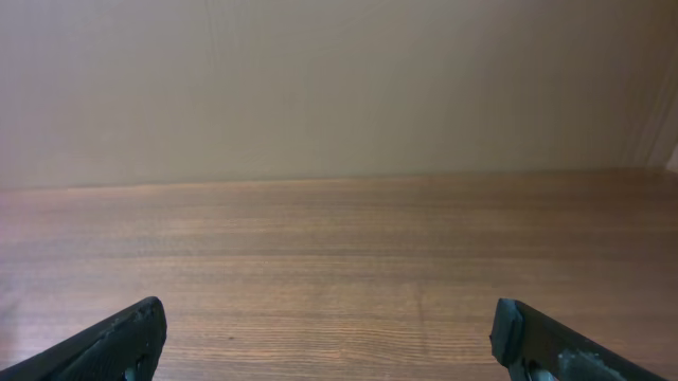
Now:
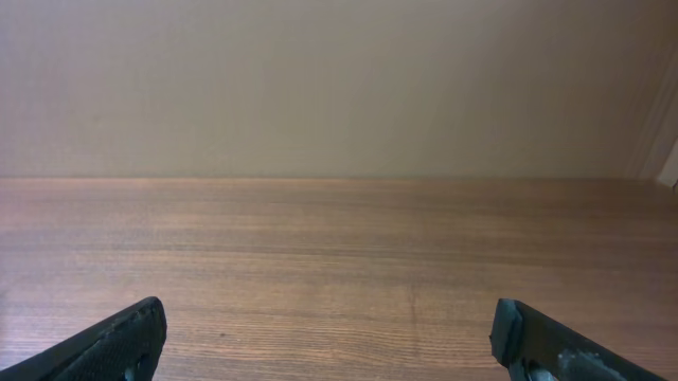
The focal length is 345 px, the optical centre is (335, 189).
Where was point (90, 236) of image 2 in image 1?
[99, 244]
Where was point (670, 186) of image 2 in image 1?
[677, 173]
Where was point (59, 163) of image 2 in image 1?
[67, 174]
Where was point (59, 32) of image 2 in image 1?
[62, 45]
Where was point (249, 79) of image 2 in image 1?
[250, 83]
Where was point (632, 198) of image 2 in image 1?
[641, 187]
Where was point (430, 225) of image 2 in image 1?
[435, 222]
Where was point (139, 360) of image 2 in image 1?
on the gripper
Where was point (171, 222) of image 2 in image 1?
[177, 228]
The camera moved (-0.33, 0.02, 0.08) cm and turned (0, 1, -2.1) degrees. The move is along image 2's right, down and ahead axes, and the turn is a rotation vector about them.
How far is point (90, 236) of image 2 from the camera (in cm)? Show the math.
Same point in image 1: (99, 244)
Lens distortion: small
Without the rotation = (99, 244) rotated by (0, -1, 2.1) degrees = (88, 236)
Disparity in x = 88 - 90 = -2 px, too small to triangulate
Estimated depth ≈ 47.2 cm
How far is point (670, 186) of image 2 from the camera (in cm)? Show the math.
Same point in image 1: (677, 173)
Lens distortion: small
Without the rotation = (677, 173) rotated by (0, -1, 2.1) degrees = (666, 185)
Disparity in x = 666 - 670 = -4 px, too small to triangulate
Estimated depth ≈ 58.0 cm
